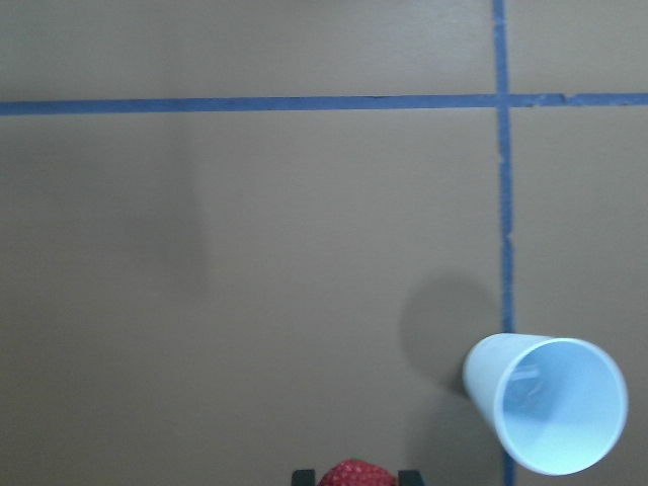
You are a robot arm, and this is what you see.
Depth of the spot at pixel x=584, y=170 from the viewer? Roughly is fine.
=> 362mm.
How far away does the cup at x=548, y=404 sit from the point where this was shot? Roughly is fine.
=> 328mm.
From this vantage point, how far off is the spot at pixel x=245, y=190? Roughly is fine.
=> 345mm.
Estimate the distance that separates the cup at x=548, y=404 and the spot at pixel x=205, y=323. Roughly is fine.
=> 249mm.
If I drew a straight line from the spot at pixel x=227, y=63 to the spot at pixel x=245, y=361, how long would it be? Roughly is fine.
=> 219mm.
